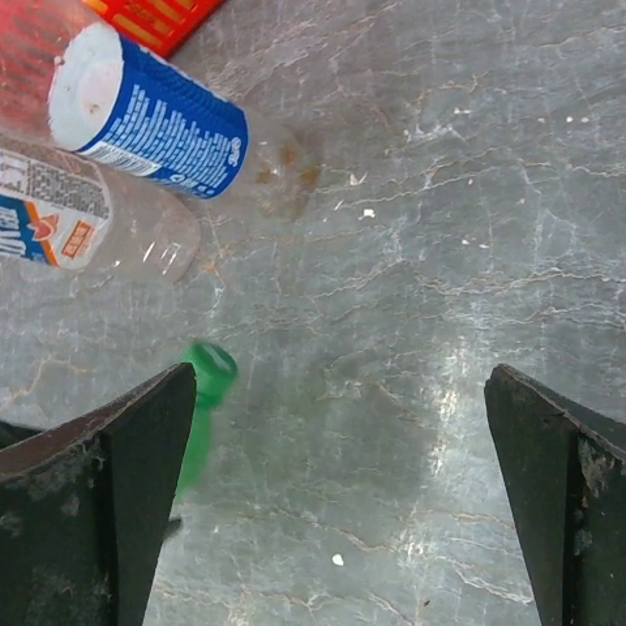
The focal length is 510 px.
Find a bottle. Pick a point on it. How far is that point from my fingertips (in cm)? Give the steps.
Where the fingertips would meet: at (338, 375), depth: about 14.9 cm
Bottle: at (42, 71), depth: about 19.4 cm
Forward = object depth - fingertip depth = 19.4 - 14.9 = 4.5 cm
Right of the fingertips: about -11.4 cm
Down from the fingertips: about -11.1 cm
Distance = sqrt(forward^2 + right^2 + down^2) = sqrt(4.5^2 + (-11.4)^2 + (-11.1)^2) = 16.5 cm
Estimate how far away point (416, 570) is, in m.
0.268
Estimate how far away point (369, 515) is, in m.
0.285
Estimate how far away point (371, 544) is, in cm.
28.3
